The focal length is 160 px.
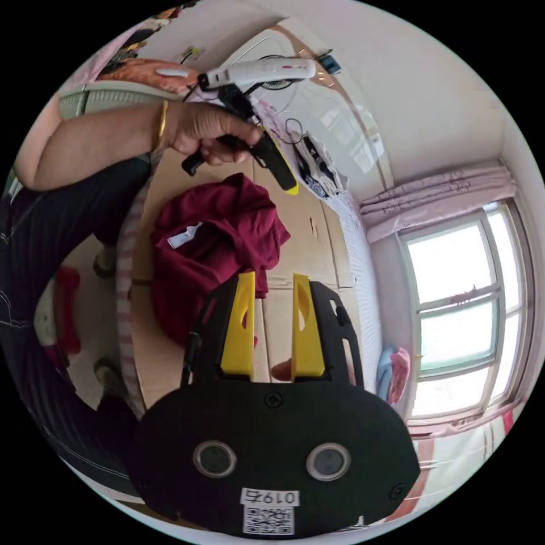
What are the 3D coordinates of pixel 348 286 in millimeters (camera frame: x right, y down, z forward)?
(418, 62, 817)

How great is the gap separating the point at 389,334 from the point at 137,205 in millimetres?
2304

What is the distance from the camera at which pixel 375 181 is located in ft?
4.462

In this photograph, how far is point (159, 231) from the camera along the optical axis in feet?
0.691

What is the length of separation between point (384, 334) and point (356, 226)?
1.350m

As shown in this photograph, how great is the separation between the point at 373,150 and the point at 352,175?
1.158 ft

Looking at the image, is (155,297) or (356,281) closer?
(155,297)

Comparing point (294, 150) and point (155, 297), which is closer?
point (155, 297)

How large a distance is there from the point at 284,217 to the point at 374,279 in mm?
1616

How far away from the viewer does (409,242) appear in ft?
5.491

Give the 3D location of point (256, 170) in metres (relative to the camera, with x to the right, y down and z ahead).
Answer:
(-0.052, -0.335, 0.441)

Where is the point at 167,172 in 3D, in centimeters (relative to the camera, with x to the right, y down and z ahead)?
(-20.7, -20.3, 23.2)

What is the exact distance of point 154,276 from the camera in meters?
0.195

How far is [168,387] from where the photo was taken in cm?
16.8

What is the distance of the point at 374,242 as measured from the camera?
5.654ft

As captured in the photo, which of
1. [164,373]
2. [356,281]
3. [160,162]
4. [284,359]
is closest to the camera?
[164,373]

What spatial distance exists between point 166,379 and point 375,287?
6.202 ft

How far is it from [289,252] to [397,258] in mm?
1830

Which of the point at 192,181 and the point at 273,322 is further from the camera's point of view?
the point at 273,322

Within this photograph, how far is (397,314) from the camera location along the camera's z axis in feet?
5.021

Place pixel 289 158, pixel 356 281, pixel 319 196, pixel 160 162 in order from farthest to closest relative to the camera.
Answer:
1. pixel 356 281
2. pixel 319 196
3. pixel 289 158
4. pixel 160 162

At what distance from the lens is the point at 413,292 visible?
1507 millimetres

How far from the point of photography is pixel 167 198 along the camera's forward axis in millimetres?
229
